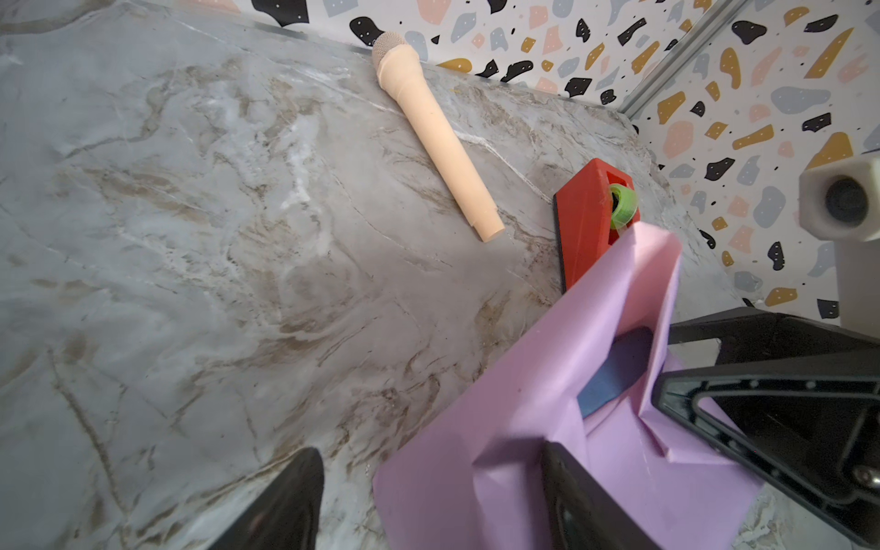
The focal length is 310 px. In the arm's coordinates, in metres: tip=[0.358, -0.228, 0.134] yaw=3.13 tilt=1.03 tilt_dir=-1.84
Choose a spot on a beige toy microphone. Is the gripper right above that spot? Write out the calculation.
Beige toy microphone: pixel (395, 58)
Going straight down, the gripper lands at: (354, 474)
Gap right in the picture ≈ -0.009 m, after correcting for the viewing angle (in raw pixels, the point is right of the landing spot)
Gap up in the picture ≈ 0.345 m
Picture right, in the arm's axes = (cos(yaw), sin(yaw)) = (cos(3.13), sin(3.13)) = (-1.000, 0.012)
Picture up, in the arm's axes = (-sin(yaw), cos(yaw)) = (-0.012, -1.000)
Move = gap right × picture right + gap up × picture up = -0.009 × (-1.000, 0.012) + 0.345 × (-0.012, -1.000) = (0.005, -0.345) m
Goal = tip + move = (0.358, -0.228) + (0.005, -0.345) = (0.363, -0.573) m
Distance to move = √(0.005² + (-0.345)²) = 0.345 m
Lined up (within 0.02 m)? 0.345 ≥ 0.02, so no
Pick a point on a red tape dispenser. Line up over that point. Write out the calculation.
Red tape dispenser: pixel (597, 201)
Going straight down, the gripper lands at: (354, 474)
Gap right in the picture ≈ 0.214 m
Gap up in the picture ≈ 0.233 m
Picture right, in the arm's axes = (cos(yaw), sin(yaw)) = (cos(3.13), sin(3.13)) = (-1.000, 0.012)
Picture up, in the arm's axes = (-sin(yaw), cos(yaw)) = (-0.012, -1.000)
Move = gap right × picture right + gap up × picture up = 0.214 × (-1.000, 0.012) + 0.233 × (-0.012, -1.000) = (-0.217, -0.230) m
Goal = tip + move = (0.358, -0.228) + (-0.217, -0.230) = (0.141, -0.458) m
Distance to move = √((-0.217)² + (-0.230)²) = 0.316 m
Lined up before the move (within 0.02 m)? 0.316 ≥ 0.02, so no
